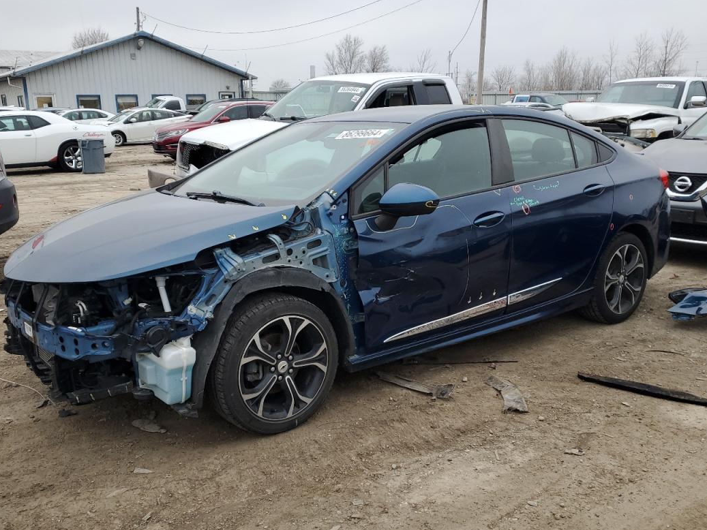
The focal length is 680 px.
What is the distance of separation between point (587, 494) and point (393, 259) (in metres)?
1.53

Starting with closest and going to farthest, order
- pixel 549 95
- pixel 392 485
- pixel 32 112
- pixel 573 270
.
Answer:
pixel 392 485, pixel 573 270, pixel 32 112, pixel 549 95

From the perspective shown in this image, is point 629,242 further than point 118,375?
Yes

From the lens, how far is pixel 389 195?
3.70 m

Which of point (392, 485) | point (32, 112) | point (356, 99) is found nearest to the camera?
point (392, 485)

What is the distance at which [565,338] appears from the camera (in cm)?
513

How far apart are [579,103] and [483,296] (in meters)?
10.0

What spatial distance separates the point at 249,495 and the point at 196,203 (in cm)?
177

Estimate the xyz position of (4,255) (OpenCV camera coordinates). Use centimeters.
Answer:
(-408, -12, 781)

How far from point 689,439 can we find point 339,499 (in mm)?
1898

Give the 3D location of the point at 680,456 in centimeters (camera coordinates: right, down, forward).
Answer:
(162, 95, 345)

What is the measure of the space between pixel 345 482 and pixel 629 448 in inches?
58.0

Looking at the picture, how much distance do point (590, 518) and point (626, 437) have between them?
0.85 m

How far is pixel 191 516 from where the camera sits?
2.95m

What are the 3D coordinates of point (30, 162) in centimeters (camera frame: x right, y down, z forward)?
(-796, -253, 1649)

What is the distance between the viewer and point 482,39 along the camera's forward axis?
30253 millimetres

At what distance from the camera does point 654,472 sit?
10.8 ft

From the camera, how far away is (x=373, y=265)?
3776 millimetres

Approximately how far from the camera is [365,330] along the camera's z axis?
12.5 ft

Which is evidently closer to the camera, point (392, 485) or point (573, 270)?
point (392, 485)

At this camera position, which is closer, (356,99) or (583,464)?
(583,464)

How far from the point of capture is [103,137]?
17372 millimetres

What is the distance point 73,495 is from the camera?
3100mm
